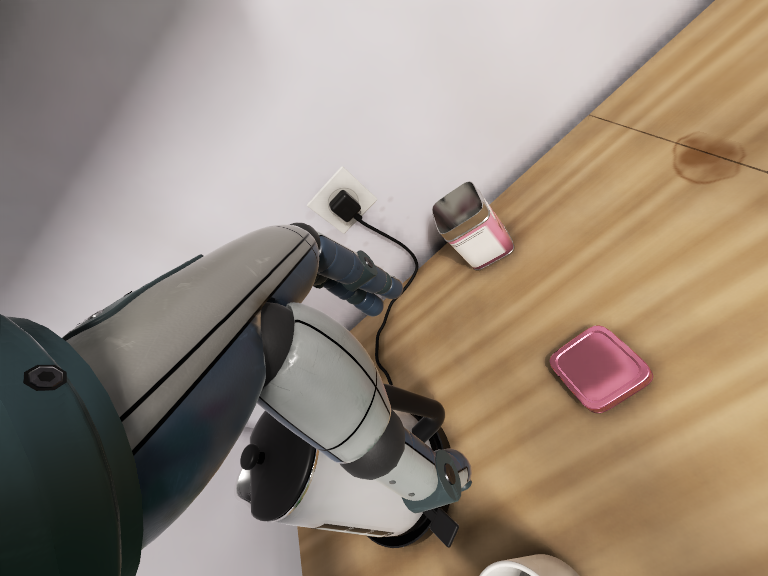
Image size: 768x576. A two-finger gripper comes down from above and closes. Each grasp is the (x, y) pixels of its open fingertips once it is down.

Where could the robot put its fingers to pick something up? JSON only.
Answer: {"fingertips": [[564, 391], [634, 345]]}

